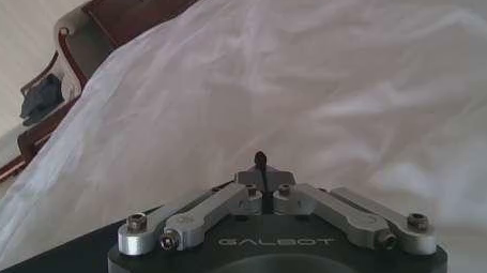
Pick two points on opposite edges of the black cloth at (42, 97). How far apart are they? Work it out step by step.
Actual size: about 40.2 cm
Edges: (21, 116), (60, 83)
Apparent size = sqrt((60 - 21)^2 + (116 - 83)^2) = 51 px
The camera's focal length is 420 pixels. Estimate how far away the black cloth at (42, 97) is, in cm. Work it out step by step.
Depth = focal length * actual size / apparent size = 420 * 40.2 / 51 = 331.1 cm
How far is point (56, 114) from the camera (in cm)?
176.3
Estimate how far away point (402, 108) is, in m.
0.353
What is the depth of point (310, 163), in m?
0.369
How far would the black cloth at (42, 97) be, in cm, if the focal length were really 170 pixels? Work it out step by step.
Depth = focal length * actual size / apparent size = 170 * 40.2 / 51 = 134.0 cm
